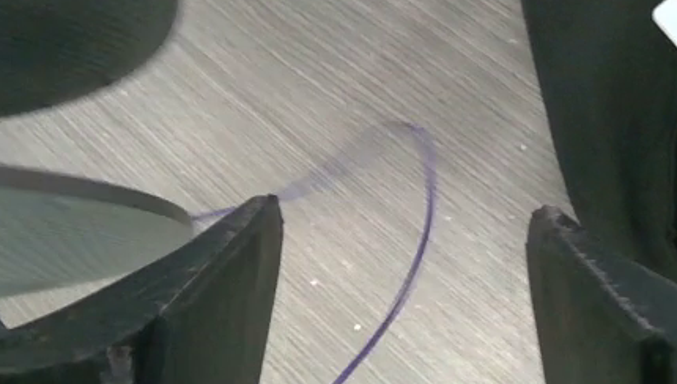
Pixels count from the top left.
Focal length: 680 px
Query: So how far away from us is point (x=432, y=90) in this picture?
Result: 36 centimeters
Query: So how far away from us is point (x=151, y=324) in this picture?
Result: 8 centimeters
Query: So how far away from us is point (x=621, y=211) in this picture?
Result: 29 centimeters
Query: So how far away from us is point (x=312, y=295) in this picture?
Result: 39 centimeters
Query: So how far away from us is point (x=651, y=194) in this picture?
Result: 28 centimeters
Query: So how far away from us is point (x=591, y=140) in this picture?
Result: 30 centimeters
